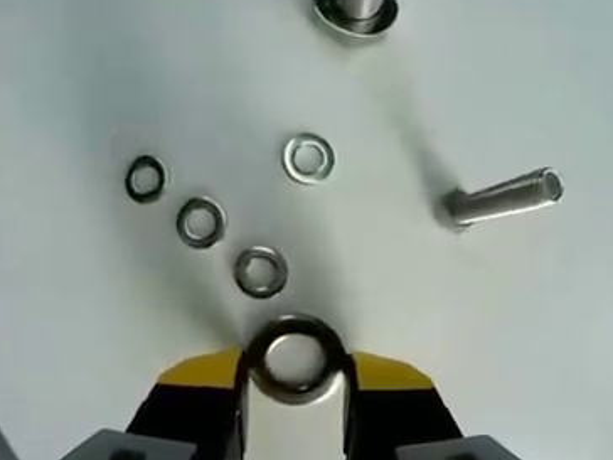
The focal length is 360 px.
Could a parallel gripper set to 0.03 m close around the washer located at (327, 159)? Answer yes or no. yes
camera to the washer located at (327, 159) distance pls about 137 mm
